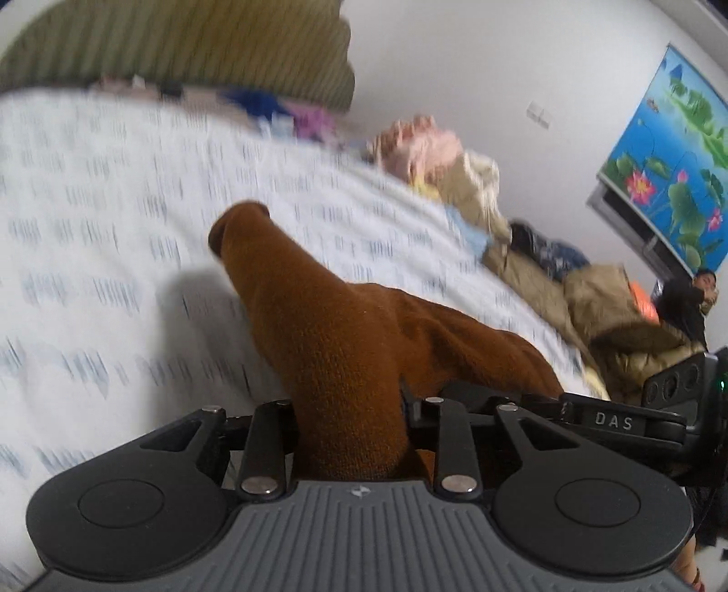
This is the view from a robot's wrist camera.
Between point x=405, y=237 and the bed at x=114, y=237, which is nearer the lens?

bed at x=114, y=237

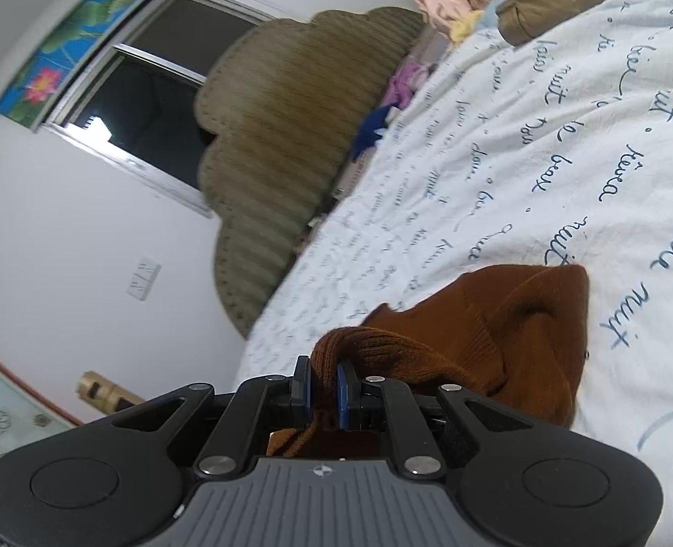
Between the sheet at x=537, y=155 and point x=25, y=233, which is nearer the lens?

sheet at x=537, y=155

